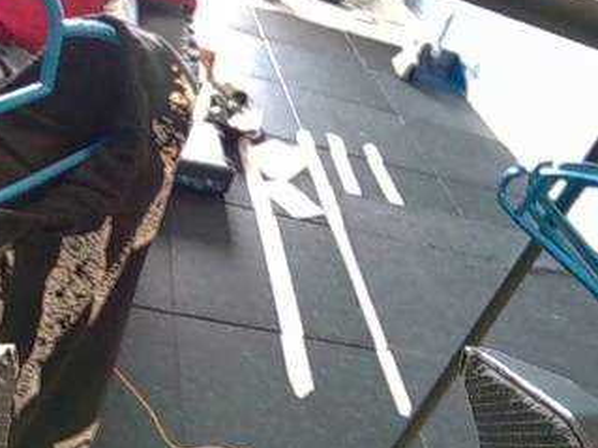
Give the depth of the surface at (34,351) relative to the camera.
31.2 centimeters.

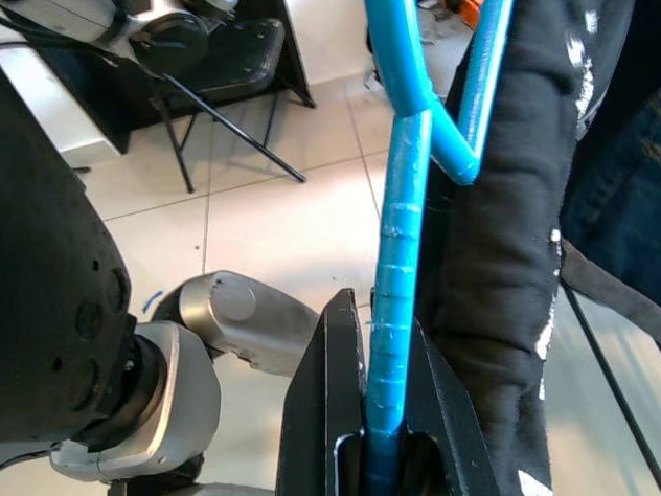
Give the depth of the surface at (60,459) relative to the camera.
32.4 centimeters.

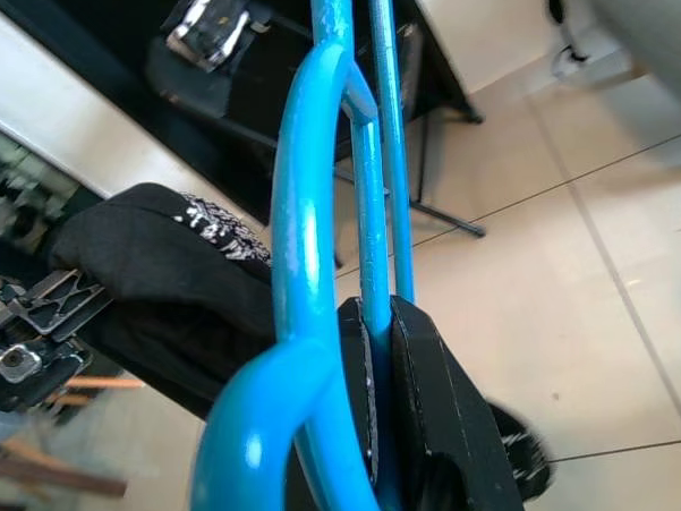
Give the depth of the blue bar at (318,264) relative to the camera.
5.7 centimeters.

